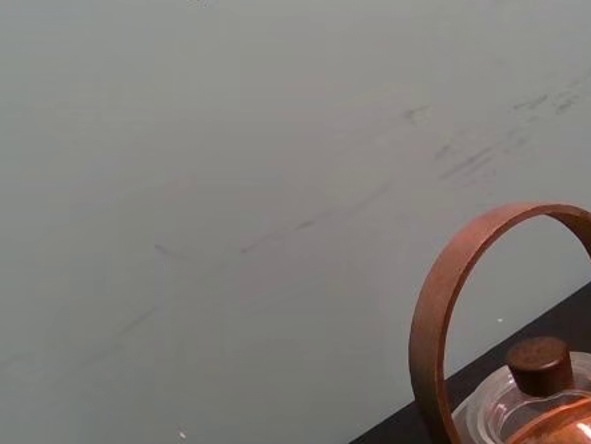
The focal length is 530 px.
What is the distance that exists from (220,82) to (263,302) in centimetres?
16.4

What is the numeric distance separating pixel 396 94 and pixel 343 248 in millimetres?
126

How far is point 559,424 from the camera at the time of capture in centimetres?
20.4

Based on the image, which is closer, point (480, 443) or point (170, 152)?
point (480, 443)

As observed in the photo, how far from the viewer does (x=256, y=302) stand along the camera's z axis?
40.4 centimetres

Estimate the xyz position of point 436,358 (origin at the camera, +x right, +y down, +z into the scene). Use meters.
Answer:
(0.053, 0.051, 0.195)

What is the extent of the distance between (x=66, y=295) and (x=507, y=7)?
40.0cm

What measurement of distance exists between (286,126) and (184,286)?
139 millimetres

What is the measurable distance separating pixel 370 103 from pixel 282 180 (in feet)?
0.294

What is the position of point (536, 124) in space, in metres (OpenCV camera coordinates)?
(0.205, -0.083, 0.437)

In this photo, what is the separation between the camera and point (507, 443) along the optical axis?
0.212 metres

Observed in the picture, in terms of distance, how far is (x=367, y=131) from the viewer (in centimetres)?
40.4

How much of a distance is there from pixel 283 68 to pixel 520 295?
0.275m

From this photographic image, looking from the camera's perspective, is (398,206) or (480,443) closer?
(480,443)

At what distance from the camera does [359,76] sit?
396 mm

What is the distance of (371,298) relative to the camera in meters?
0.422

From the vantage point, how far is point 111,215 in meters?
0.376

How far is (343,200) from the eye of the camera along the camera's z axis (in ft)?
1.330

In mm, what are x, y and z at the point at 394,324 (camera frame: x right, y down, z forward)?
(82, 85, 431)

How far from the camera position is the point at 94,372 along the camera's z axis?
0.389m
